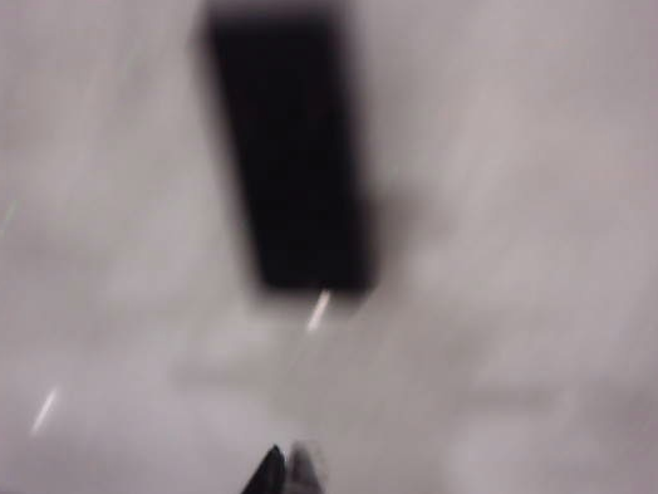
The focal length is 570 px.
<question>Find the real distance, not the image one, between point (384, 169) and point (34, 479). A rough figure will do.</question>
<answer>32 cm</answer>
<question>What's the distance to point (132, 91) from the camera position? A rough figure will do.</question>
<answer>25 cm</answer>
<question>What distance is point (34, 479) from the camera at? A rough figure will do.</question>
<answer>38 cm</answer>
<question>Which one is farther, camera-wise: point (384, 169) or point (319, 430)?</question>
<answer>Point (319, 430)</answer>
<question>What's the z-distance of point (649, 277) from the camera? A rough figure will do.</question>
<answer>25 cm</answer>
